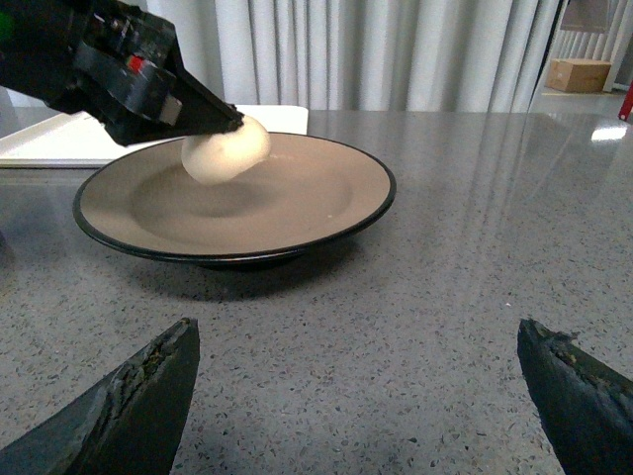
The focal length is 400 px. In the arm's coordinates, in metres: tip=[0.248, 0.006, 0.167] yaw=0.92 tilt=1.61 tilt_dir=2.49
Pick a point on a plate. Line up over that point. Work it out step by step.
Plate: at (319, 190)
Where the gripper would land: below the image
Error right in the image ≈ -0.007 m
Error up in the image ≈ 0.229 m
Image right, in the arm's axes = (cos(yaw), sin(yaw)) = (cos(0.92), sin(0.92)) = (0.606, 0.796)
Image up, in the arm's axes = (-sin(yaw), cos(yaw)) = (-0.796, 0.606)
Move = error right × image right + error up × image up = -0.007 × (0.606, 0.796) + 0.229 × (-0.796, 0.606) = (-0.187, 0.133) m
New position = tip + move = (0.248, 0.006) + (-0.187, 0.133) = (0.061, 0.139) m
Distance to move = √((-0.187)² + 0.133²) = 0.229 m
Lined up before the move (within 0.02 m)? 0.229 ≥ 0.02, so no
